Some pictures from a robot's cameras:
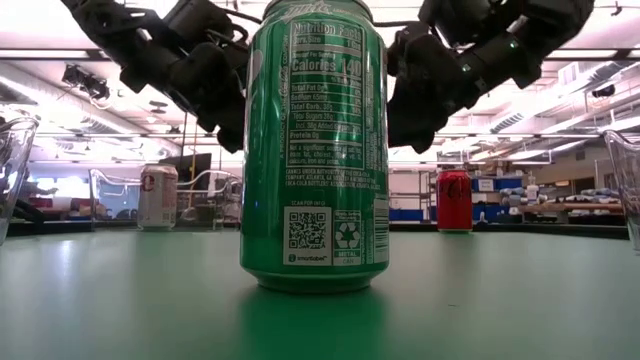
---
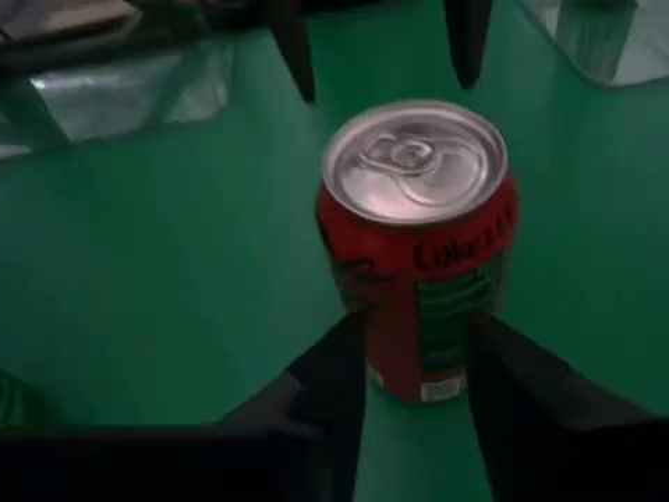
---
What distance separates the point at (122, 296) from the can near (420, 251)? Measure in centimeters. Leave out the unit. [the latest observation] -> 22.8
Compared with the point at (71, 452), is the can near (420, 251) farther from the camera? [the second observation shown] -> yep
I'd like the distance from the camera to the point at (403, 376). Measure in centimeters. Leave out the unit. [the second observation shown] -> 17.9
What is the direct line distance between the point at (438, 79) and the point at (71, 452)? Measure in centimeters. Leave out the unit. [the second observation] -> 38.1
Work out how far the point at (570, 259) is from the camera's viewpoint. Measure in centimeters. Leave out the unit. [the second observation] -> 23.9
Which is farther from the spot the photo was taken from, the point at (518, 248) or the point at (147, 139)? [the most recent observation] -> point at (147, 139)
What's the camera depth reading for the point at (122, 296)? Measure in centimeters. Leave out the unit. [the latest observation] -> 28.8
